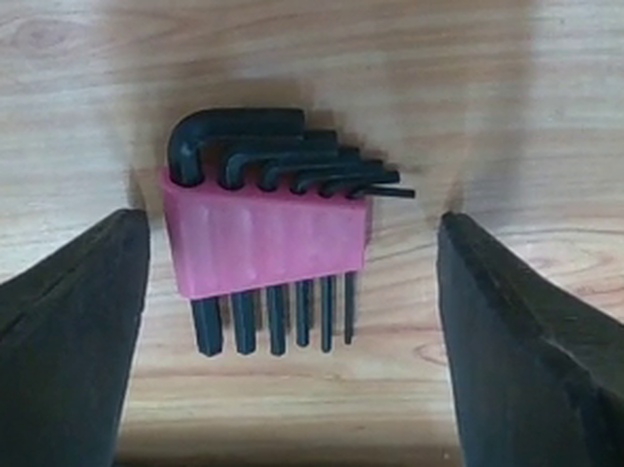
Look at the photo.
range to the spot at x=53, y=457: 4 inches
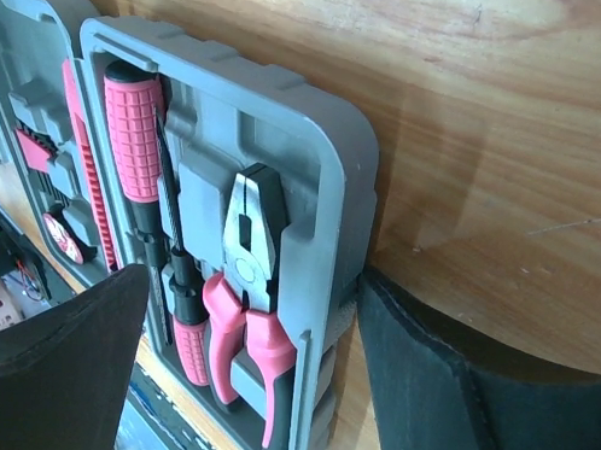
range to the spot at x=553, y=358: 5 inches
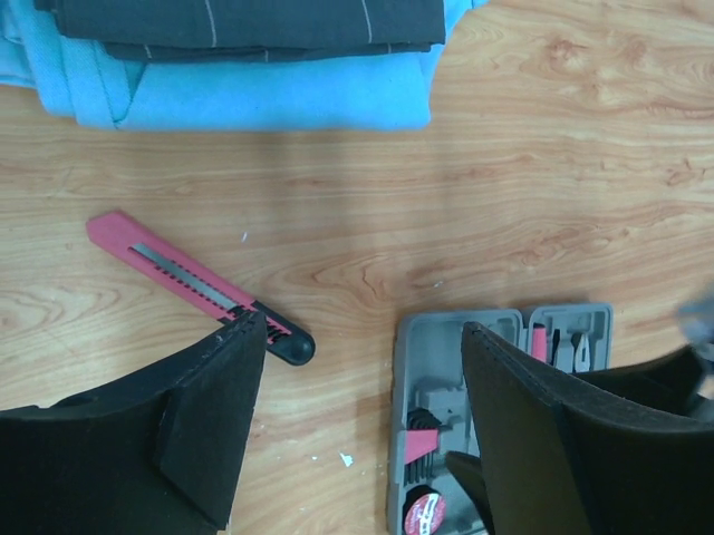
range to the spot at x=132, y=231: 10 inches
